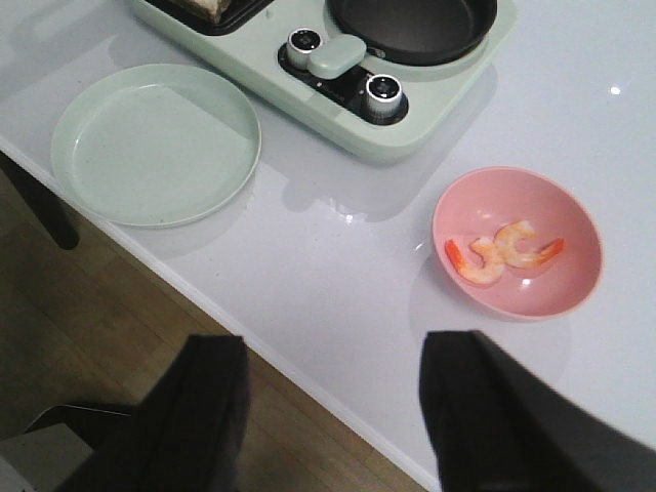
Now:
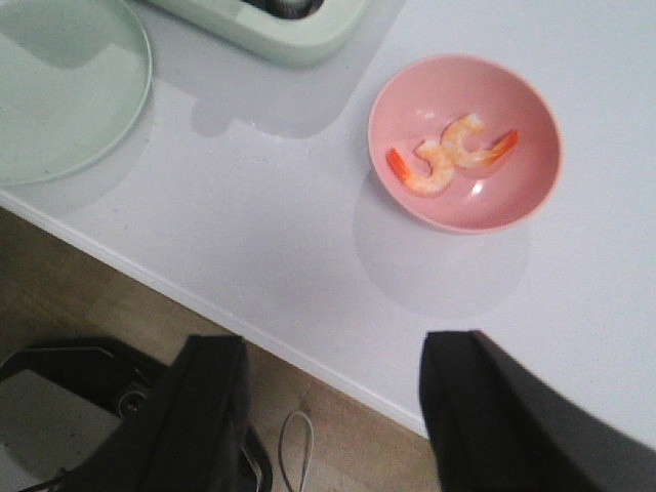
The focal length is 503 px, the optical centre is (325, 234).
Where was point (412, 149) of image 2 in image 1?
[468, 243]
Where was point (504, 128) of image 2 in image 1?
[552, 236]
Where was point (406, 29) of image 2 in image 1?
[470, 147]
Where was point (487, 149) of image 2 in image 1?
[535, 252]
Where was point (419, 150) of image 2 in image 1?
[474, 245]
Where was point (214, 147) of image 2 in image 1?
[298, 219]
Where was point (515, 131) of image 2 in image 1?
[561, 240]
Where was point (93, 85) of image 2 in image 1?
[210, 159]
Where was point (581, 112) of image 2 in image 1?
[623, 234]
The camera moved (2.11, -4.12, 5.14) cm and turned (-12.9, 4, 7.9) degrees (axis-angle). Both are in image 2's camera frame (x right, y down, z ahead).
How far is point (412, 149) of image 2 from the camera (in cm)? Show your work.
Same point in image 1: (468, 243)
Lens distortion: small
With the camera's turn undone = (468, 243) rotated by (12.9, -4, -7.9) degrees = (426, 112)
Parallax in y = 112 − 149 = -37 px
Pixels from centre = 112 − 234 = -122 px
Depth = (focal length × move down − pixels from centre × move ahead) ÷ parallax = (503 × (-4.12) − (-122) × 5.14) ÷ (-37) = (-2072.36 − (-627.08)) ÷ (-37) = -1445.28 ÷ (-37) = 39.1 cm
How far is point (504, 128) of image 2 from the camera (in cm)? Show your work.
Same point in image 1: (552, 236)
Lens distortion: small
With the camera's turn undone = (552, 236) rotated by (12.9, -4, -7.9) degrees = (508, 93)
Parallax in y = 93 − 128 = -35 px
Pixels from centre = 93 − 234 = -141 px
Depth = (focal length × move down − pixels from centre × move ahead) ÷ parallax = (503 × (-4.12) − (-141) × 5.14) ÷ (-35) = (-2072.36 − (-724.74)) ÷ (-35) = -1347.62 ÷ (-35) = 38.5 cm
